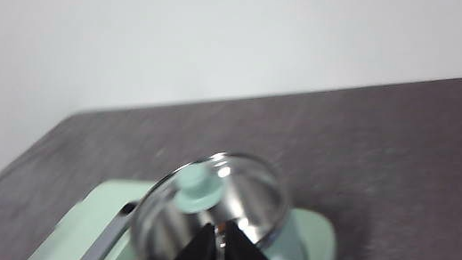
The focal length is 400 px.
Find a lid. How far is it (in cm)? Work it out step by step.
Location: (223, 187)
Edges: (136, 250), (278, 178)
Apparent span = √((278 − 136)² + (250 − 178)²) = 159 px
Actual span ≈ 14.9 cm
Distance = focal length × actual span ÷ apparent span = 400 × 14.9 ÷ 159 = 37.5 cm
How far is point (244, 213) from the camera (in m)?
0.395
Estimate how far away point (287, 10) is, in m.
0.723
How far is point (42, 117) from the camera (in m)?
1.203
